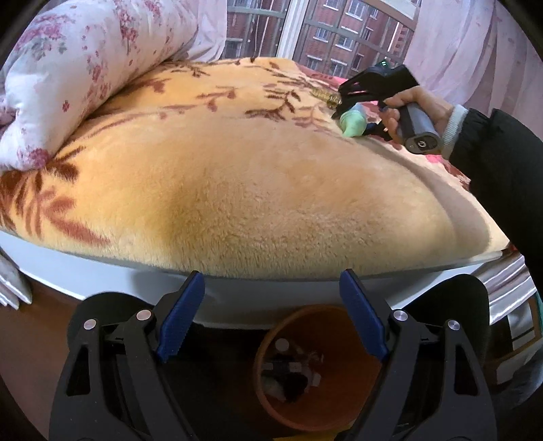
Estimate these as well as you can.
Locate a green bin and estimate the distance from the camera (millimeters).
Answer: Not visible.
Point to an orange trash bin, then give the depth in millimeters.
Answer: (316, 370), 438 mm
